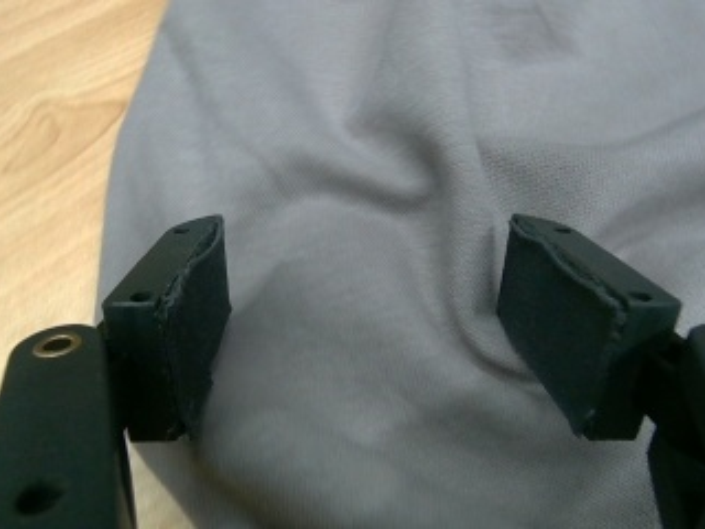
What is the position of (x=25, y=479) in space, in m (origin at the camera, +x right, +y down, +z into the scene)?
(-0.036, 0.024, 0.051)

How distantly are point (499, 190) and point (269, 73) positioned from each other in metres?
0.076

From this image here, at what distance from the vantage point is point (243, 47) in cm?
15.5

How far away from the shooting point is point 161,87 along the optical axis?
0.155 meters

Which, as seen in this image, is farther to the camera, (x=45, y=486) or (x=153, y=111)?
(x=153, y=111)

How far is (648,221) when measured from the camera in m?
0.116

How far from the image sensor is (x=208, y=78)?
5.99 inches

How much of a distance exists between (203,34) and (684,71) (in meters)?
0.161

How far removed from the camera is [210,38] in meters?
0.161

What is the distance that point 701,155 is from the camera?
0.121 m

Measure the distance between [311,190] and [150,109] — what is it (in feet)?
0.228

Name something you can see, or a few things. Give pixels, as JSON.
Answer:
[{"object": "trousers", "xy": [318, 322]}]

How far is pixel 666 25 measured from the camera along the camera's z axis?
6.53 inches

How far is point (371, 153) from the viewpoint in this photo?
12.5 centimetres

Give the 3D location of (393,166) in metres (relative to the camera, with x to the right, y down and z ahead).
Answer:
(0.010, -0.025, 0.123)

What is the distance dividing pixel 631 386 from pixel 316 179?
82mm
